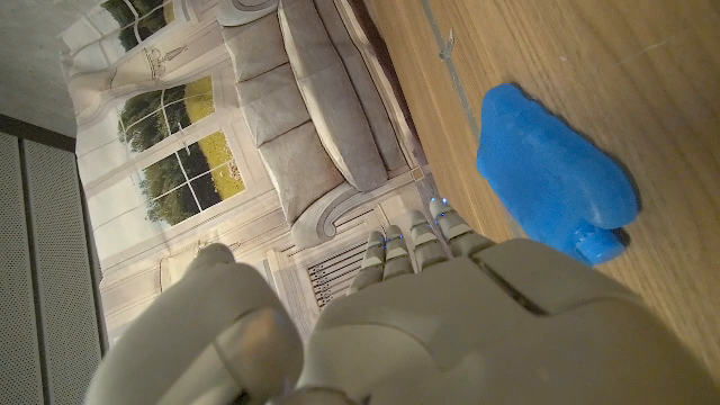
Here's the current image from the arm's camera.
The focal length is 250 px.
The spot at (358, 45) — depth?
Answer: ~24.8 inches.
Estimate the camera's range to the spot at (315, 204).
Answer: ~23.2 inches.
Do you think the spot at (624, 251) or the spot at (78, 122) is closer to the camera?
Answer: The spot at (624, 251).
